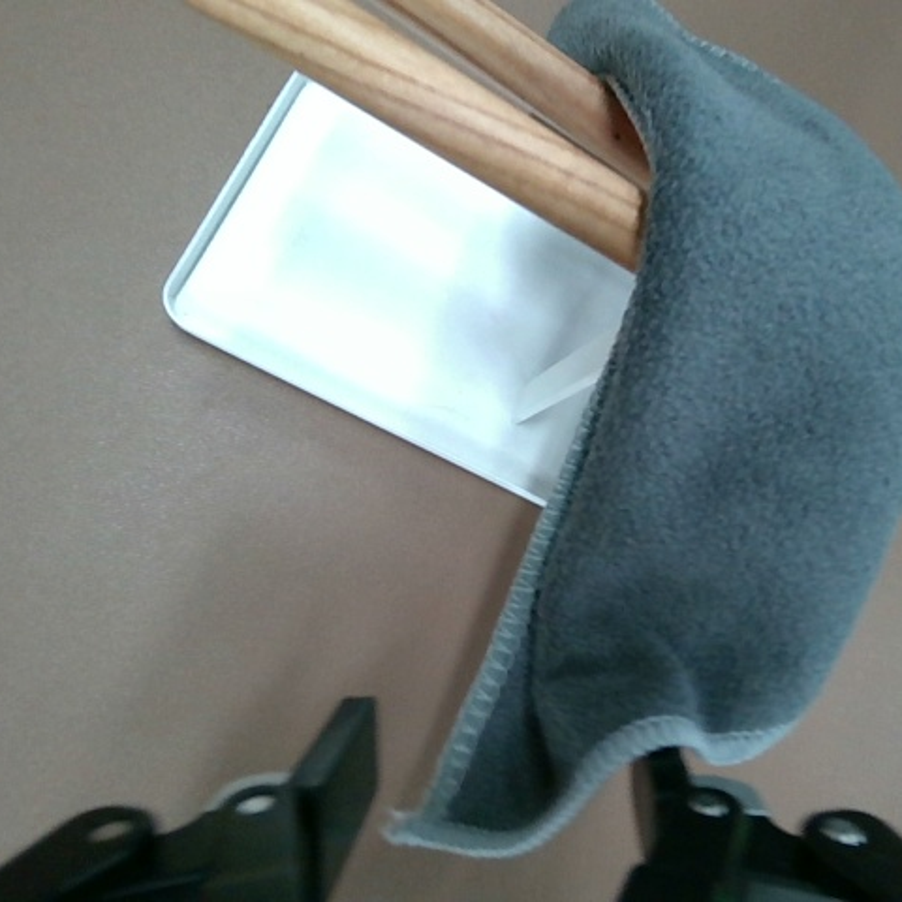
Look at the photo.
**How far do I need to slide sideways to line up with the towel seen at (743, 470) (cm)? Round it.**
5 centimeters to the right, approximately.

